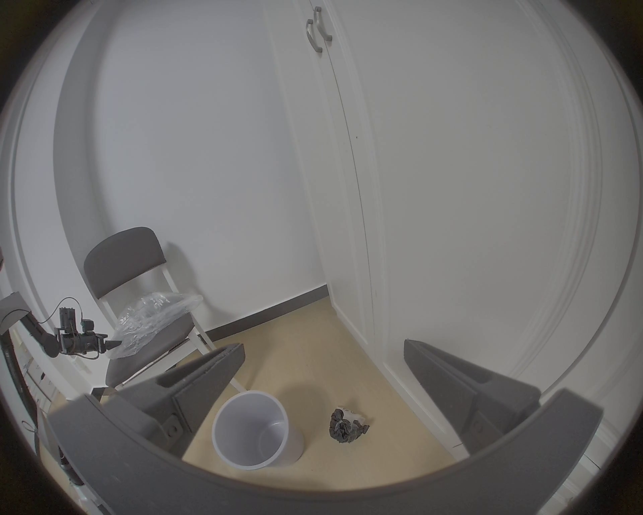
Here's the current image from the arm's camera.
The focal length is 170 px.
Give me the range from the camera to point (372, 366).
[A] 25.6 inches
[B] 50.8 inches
A

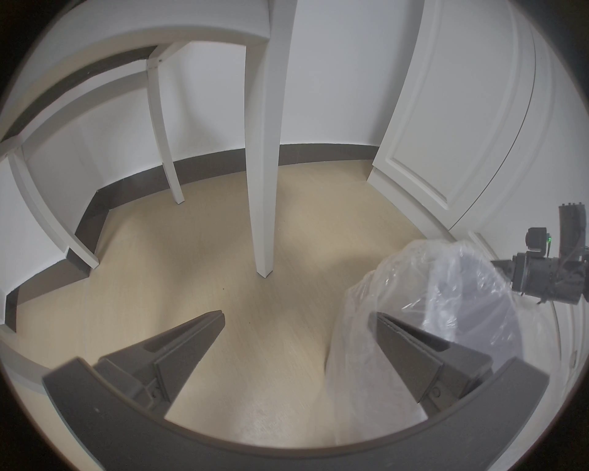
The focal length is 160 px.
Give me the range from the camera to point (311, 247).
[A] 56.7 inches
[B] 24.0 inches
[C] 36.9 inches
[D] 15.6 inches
D

